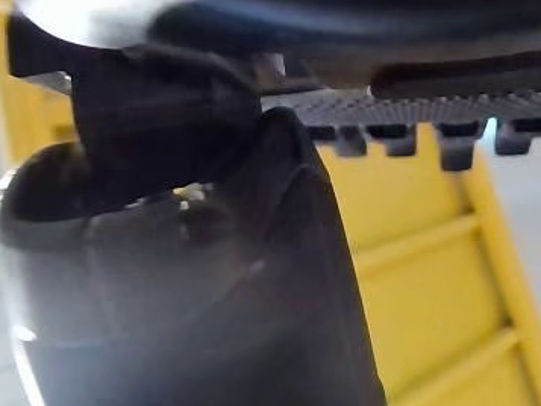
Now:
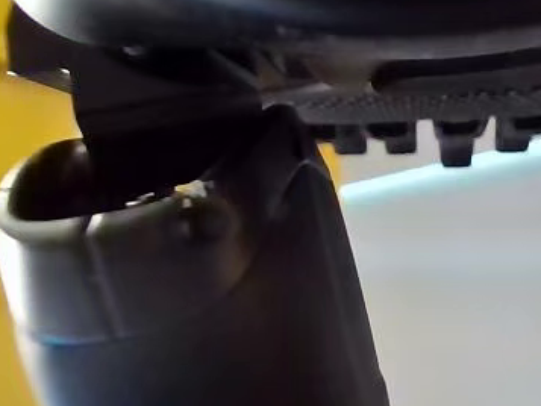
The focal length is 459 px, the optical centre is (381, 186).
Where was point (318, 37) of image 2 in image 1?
on the gripper
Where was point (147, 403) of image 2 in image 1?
on the gripper
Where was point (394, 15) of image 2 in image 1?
moved
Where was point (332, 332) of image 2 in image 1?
on the gripper
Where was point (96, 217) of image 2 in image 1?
on the gripper
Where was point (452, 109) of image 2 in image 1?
on the gripper
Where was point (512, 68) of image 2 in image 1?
on the gripper
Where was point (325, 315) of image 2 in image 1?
on the gripper
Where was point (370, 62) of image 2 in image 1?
on the gripper
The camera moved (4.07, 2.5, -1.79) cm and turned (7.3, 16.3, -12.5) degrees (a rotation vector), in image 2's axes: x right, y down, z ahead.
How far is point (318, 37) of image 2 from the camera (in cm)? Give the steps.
Match in image 1: it moves with the camera, so can't triangulate
Estimated depth: about 6.1 cm
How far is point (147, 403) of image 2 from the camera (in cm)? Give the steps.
Match in image 1: it moves with the camera, so can't triangulate
Estimated depth: about 5.7 cm
